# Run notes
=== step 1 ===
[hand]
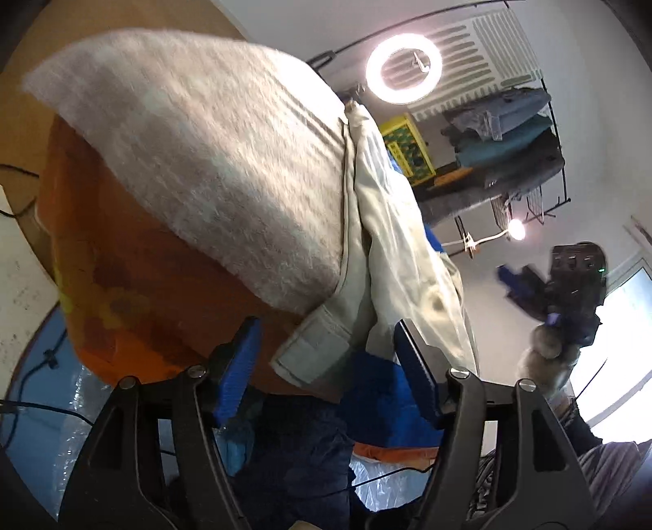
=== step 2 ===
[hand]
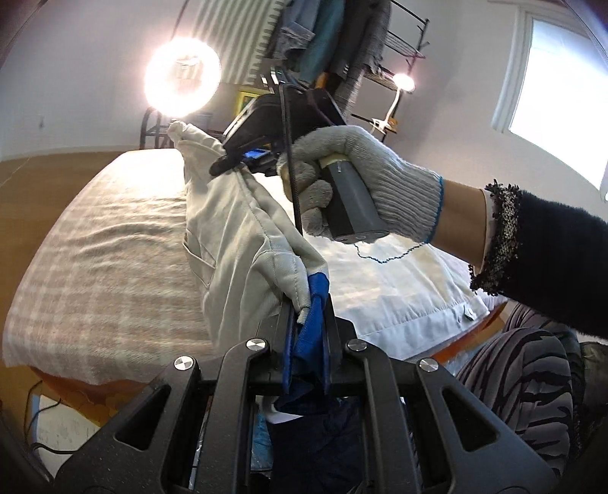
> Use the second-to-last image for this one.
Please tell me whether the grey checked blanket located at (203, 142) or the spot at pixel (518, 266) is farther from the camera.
spot at pixel (518, 266)
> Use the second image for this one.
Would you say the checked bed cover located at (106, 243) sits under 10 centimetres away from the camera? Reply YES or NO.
NO.
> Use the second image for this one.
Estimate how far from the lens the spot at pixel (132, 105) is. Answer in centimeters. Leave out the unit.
106.4
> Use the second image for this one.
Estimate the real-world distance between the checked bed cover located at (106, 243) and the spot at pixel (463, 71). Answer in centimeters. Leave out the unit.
214.7
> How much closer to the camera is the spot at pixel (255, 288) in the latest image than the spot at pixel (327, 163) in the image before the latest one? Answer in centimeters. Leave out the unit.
5.6
